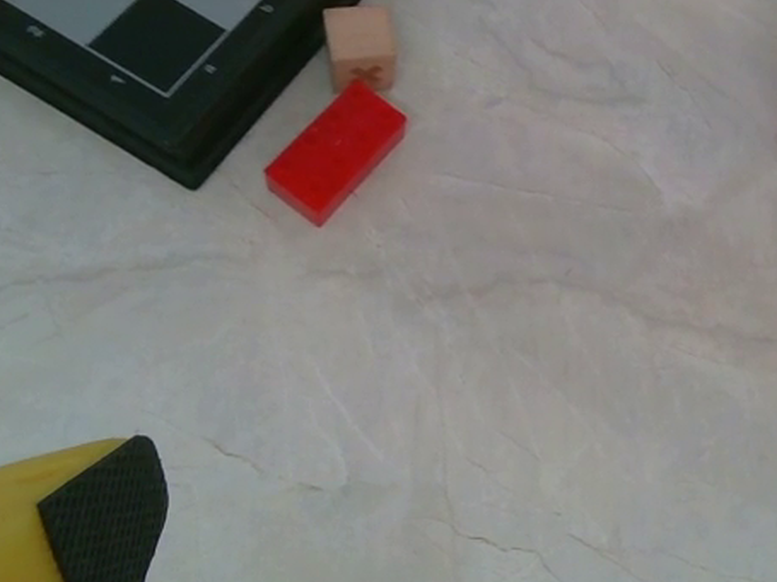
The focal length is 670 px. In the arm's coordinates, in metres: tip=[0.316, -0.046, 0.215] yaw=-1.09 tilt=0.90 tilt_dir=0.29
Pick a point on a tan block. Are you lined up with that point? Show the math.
Tan block: at (361, 46)
Where the gripper would land if it went straight down: (378, 507)
Gap right in the image ≈ -0.023 m
Gap up in the image ≈ 0.197 m
Image right, in the arm's axes = (cos(yaw), sin(yaw)) = (cos(-1.09), sin(-1.09)) = (0.462, -0.887)
Image up, in the arm's axes = (-sin(yaw), cos(yaw)) = (0.887, 0.462)
Move = gap right × image right + gap up × image up = -0.023 × (0.462, -0.887) + 0.197 × (0.887, 0.462) = (0.164, 0.111) m
New position = tip + move = (0.316, -0.046) + (0.164, 0.111) = (0.480, 0.065) m
Distance to move = √(0.164² + 0.111²) = 0.198 m
Lined up (within 0.02 m)? 0.198 ≥ 0.02, so no
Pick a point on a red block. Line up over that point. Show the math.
Red block: at (337, 128)
Where the gripper would land if it went straight down: (378, 507)
Gap right in the image ≈ -0.029 m
Gap up in the image ≈ 0.158 m
Image right, in the arm's axes = (cos(yaw), sin(yaw)) = (cos(-1.09), sin(-1.09)) = (0.462, -0.887)
Image up, in the arm's axes = (-sin(yaw), cos(yaw)) = (0.887, 0.462)
Move = gap right × image right + gap up × image up = -0.029 × (0.462, -0.887) + 0.158 × (0.887, 0.462) = (0.127, 0.099) m
New position = tip + move = (0.316, -0.046) + (0.127, 0.099) = (0.443, 0.053) m
Distance to move = √(0.127² + 0.099²) = 0.161 m
Lined up before the move (within 0.02 m)? 0.161 ≥ 0.02, so no
